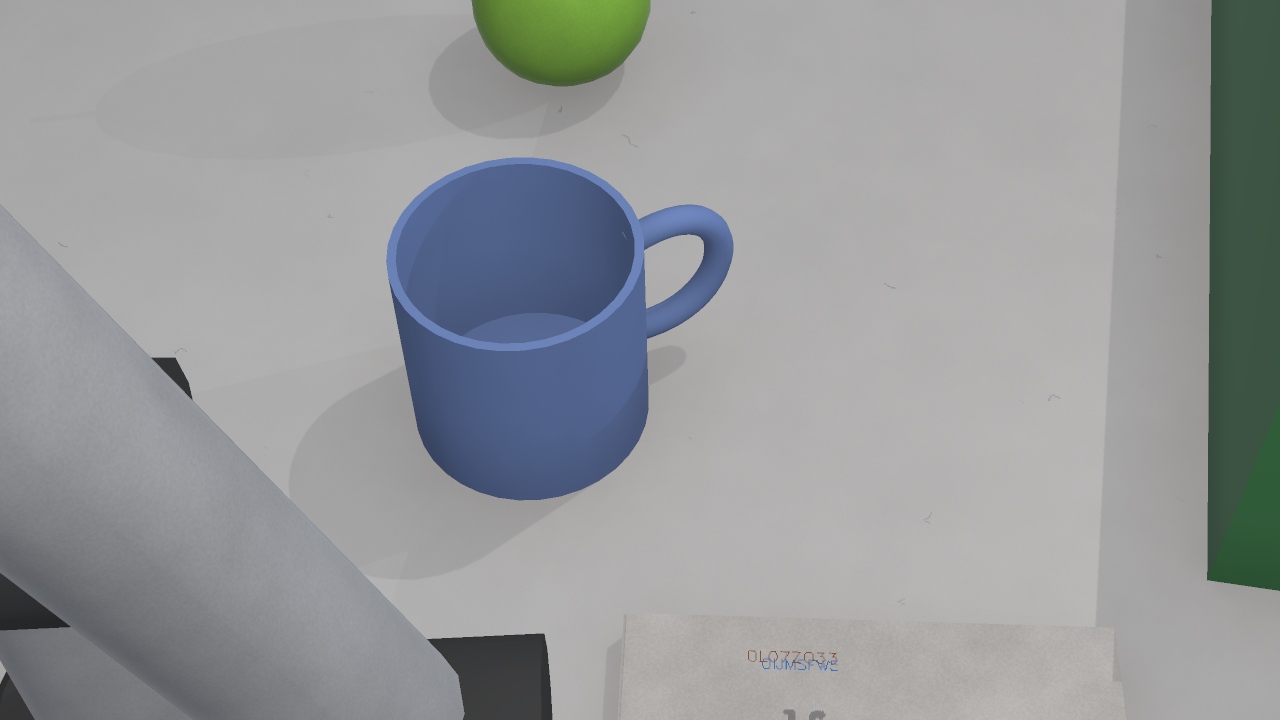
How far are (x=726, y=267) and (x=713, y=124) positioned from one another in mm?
115

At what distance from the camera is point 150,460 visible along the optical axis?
35.8 centimetres

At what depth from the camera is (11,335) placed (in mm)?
323

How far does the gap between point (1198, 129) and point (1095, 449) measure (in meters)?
0.164

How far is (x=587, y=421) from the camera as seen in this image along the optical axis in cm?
60.8

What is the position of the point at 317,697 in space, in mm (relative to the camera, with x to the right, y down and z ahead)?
(-72, 75, 421)

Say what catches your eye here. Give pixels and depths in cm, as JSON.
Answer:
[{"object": "mug", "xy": [530, 285], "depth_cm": 66.6}]

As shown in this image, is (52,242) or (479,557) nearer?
(479,557)

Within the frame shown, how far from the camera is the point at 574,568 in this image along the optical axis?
0.616 meters

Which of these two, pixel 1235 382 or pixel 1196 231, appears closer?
pixel 1235 382

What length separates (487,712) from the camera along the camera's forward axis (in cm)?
47.5

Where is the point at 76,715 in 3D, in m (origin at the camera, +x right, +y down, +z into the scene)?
(-0.150, 0.095, 0.502)

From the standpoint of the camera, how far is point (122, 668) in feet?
1.611

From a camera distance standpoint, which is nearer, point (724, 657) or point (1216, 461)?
point (724, 657)

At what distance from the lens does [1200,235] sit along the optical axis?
0.699 metres

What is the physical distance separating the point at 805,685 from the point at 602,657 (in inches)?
2.61

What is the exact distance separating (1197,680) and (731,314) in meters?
0.205

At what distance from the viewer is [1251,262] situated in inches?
23.87
